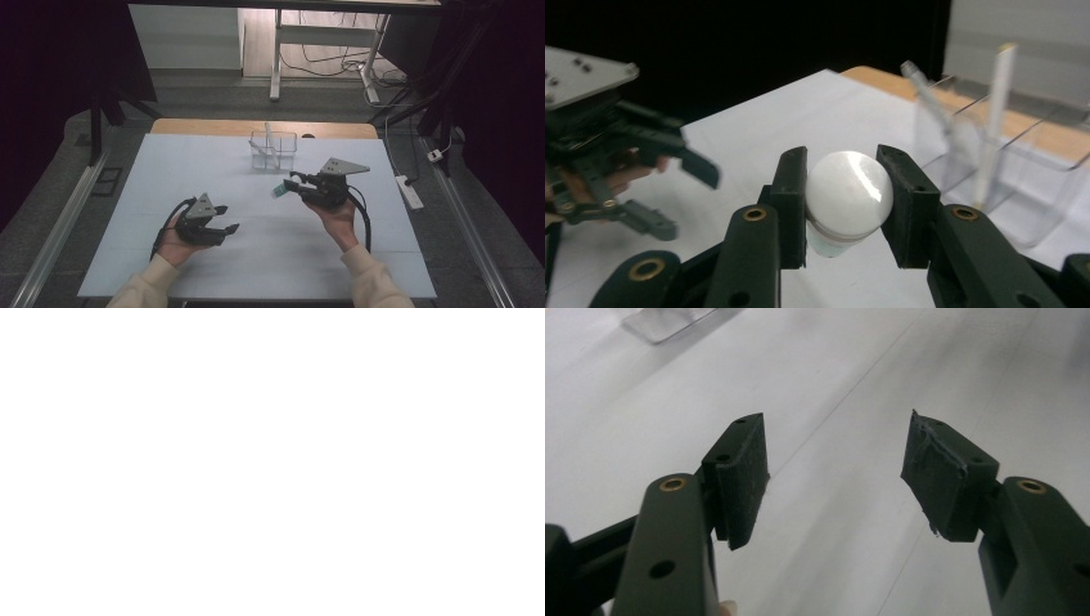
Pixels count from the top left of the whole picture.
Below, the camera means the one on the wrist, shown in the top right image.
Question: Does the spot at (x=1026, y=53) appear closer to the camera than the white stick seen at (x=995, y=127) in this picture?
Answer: no

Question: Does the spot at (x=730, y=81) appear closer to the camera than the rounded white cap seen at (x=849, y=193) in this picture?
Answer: no

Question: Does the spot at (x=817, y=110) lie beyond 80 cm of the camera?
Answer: no

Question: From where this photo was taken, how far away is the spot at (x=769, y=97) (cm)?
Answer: It's roughly 54.1 cm from the lens.

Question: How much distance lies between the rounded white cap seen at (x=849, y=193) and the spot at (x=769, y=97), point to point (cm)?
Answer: I'd say 48.5 cm.

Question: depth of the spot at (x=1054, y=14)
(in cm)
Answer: About 122.1 cm.

